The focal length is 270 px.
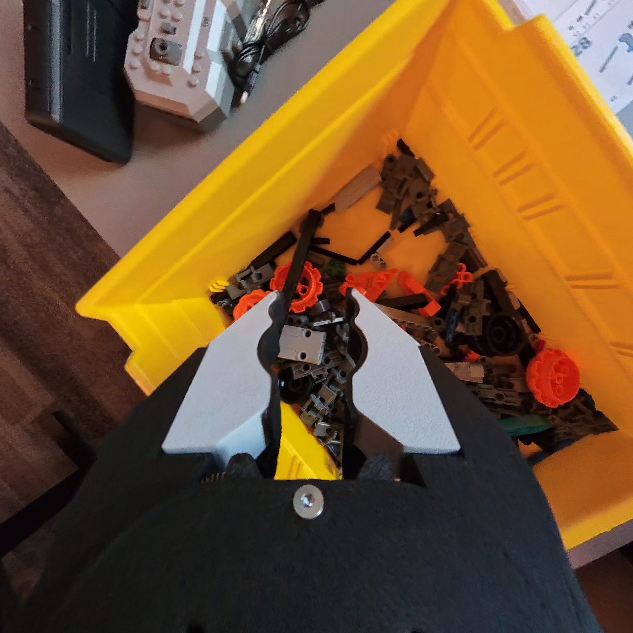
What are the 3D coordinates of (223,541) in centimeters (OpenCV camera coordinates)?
(-1.6, 3.8, 4.5)

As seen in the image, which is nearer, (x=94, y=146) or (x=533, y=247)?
(x=533, y=247)

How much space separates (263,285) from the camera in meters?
0.206

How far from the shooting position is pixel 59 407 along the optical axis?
42.56 inches

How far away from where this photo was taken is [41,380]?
1071 mm

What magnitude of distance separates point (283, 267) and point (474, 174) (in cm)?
13.2

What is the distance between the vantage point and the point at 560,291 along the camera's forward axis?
0.157 meters

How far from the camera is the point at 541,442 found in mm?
203

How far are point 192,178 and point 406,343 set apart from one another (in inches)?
8.24

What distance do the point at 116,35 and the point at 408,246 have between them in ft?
0.814

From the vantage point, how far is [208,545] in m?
0.045

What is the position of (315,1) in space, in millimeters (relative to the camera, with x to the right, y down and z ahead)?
(-1, -214, 181)

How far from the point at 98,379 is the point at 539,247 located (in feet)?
4.473

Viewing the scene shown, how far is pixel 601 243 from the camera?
0.121m

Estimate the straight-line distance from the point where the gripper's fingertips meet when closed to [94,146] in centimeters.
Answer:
18.3

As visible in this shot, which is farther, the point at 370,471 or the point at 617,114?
the point at 617,114

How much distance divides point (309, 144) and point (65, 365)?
138.4 cm

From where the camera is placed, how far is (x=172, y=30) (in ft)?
0.528

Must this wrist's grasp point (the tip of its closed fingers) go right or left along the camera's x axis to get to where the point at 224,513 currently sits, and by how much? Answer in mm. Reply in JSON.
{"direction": "left", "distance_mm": 16}

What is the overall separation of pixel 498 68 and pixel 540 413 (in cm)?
21.1

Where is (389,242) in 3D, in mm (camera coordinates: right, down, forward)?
(53, -54, 193)

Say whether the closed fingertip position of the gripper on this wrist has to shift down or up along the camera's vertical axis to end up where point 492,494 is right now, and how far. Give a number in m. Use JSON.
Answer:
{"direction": "down", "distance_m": 0.051}

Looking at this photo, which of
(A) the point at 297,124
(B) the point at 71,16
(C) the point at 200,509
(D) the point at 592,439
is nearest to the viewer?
(C) the point at 200,509

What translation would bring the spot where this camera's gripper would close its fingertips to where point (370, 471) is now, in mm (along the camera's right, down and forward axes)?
(12, 48, -95)

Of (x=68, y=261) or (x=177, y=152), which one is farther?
(x=68, y=261)

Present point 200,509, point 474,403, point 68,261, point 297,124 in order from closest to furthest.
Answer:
point 200,509 < point 474,403 < point 297,124 < point 68,261

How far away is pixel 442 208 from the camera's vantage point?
18.8cm
